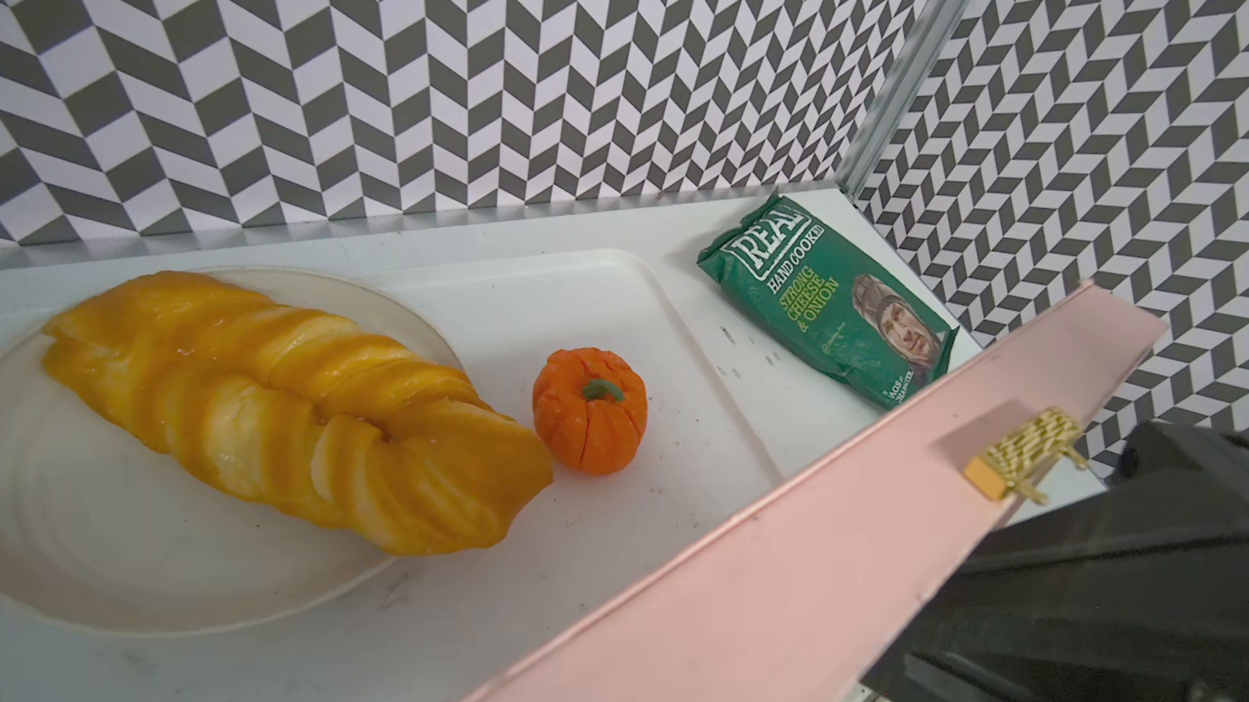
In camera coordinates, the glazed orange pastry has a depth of 23.7 centimeters.
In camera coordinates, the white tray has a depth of 44.1 centimeters.
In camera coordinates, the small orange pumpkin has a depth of 31.0 centimeters.
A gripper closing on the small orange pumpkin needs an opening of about 7.0 centimeters.
